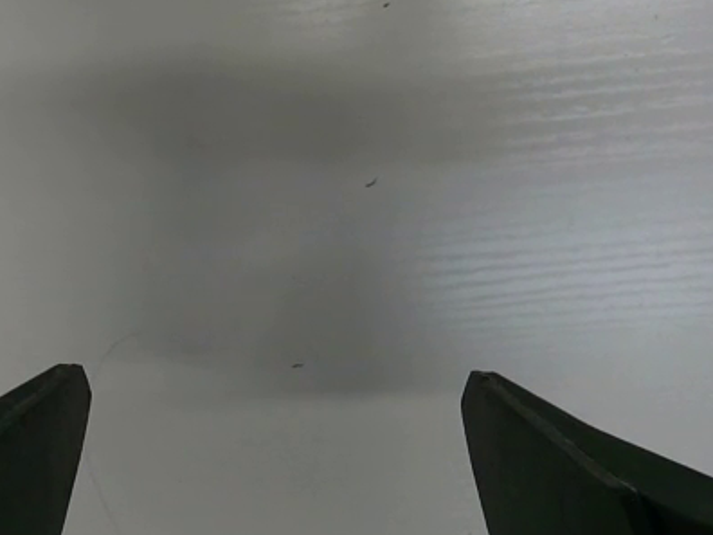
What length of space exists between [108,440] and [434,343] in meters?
0.123

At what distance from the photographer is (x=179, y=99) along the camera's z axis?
0.198 m

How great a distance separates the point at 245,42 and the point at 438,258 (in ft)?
0.274

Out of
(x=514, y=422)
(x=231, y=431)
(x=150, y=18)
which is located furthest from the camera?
(x=231, y=431)

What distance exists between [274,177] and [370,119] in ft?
0.105

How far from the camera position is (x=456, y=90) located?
0.195 m

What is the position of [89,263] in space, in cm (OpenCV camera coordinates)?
(-8.6, -0.1, 22.1)

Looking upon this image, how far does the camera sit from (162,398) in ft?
0.790

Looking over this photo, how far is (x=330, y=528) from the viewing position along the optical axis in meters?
0.262

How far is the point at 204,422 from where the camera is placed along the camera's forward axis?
0.244 m

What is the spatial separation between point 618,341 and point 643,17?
94mm

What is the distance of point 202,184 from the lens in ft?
0.684

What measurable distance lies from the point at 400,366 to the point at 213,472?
8.2 centimetres

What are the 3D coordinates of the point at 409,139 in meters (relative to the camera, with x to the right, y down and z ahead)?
(0.014, -0.036, 0.201)

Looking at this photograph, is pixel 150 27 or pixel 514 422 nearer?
pixel 514 422

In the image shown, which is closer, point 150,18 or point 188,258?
point 150,18

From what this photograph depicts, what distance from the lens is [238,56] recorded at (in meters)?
0.193

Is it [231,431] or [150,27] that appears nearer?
[150,27]

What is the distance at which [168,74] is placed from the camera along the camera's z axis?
0.195m

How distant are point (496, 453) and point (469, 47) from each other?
0.359 feet

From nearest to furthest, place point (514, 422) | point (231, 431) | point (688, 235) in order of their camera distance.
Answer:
point (514, 422) → point (688, 235) → point (231, 431)

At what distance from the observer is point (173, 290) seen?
0.732 ft

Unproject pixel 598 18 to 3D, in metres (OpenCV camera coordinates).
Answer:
(0.061, -0.063, 0.187)
